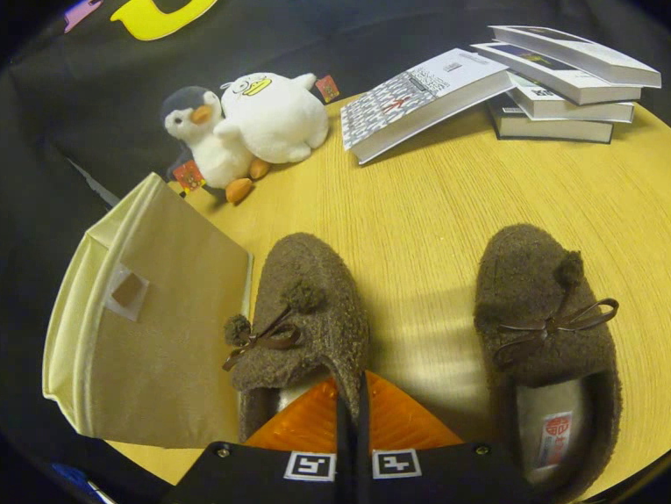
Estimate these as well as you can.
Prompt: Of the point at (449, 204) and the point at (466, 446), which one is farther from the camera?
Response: the point at (449, 204)

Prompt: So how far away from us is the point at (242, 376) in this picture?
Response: 135 mm

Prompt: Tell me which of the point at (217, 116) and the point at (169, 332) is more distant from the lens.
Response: the point at (217, 116)

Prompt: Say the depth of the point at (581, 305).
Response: 116 mm

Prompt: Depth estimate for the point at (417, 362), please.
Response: 218 mm

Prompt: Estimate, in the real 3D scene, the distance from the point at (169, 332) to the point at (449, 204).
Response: 300 mm

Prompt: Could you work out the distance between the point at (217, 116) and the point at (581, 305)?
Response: 504 mm

